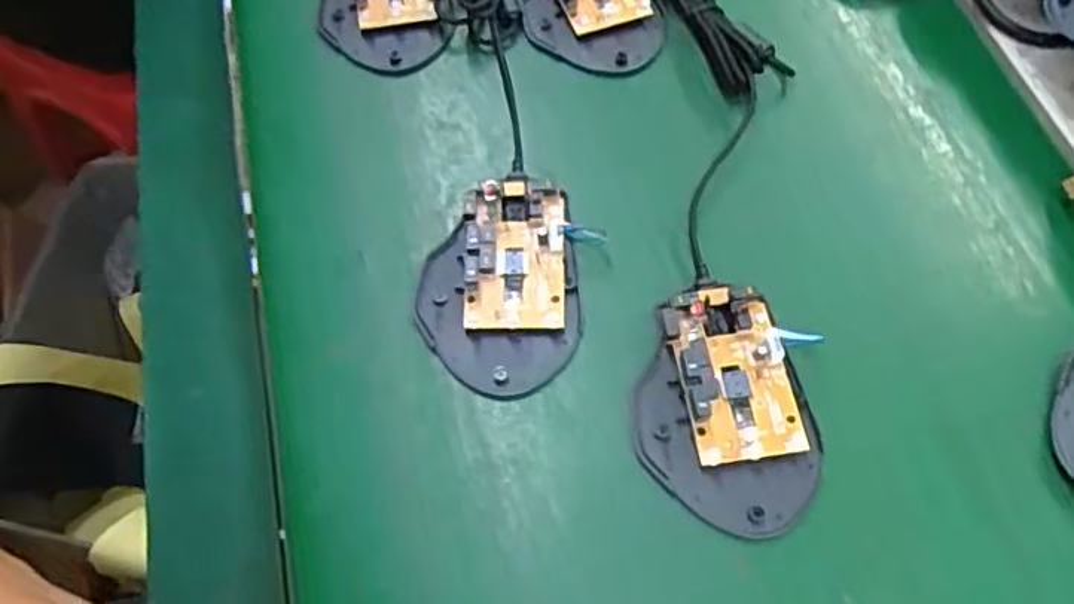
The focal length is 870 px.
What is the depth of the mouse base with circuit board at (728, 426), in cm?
36.0
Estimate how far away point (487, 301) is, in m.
0.385
